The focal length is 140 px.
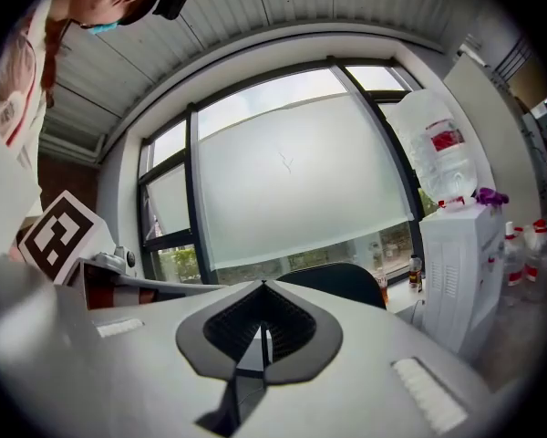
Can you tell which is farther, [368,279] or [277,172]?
[277,172]

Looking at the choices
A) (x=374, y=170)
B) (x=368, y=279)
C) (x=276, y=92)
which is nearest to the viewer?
(x=368, y=279)

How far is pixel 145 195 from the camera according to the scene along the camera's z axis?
1274 millimetres

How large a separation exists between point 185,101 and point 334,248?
2.087 meters

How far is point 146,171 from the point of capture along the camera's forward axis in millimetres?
1324

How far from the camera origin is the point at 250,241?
1.021 meters

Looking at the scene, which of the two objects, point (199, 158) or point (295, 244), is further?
point (199, 158)

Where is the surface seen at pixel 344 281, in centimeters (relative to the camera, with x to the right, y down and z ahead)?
(24.8, 21.9, 43.3)

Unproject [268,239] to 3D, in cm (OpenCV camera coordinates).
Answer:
(-3.6, 14.9, 99.4)

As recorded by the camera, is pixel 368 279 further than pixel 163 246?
No

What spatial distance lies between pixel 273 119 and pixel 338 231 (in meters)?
1.041

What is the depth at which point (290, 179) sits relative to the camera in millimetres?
979

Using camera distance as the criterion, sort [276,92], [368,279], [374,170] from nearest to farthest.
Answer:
[368,279] < [374,170] < [276,92]

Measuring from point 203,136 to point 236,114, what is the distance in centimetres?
39.7

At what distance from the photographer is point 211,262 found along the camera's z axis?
1.032 m

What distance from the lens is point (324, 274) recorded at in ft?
1.537

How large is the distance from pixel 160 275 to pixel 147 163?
1435 millimetres

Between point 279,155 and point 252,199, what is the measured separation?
15.61 inches

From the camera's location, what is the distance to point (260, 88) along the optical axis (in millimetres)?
1071

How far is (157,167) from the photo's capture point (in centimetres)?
118.8

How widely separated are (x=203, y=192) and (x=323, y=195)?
3.247ft

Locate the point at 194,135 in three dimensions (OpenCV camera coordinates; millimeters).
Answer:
(-790, -839, 1134)

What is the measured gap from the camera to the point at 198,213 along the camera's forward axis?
103.5cm
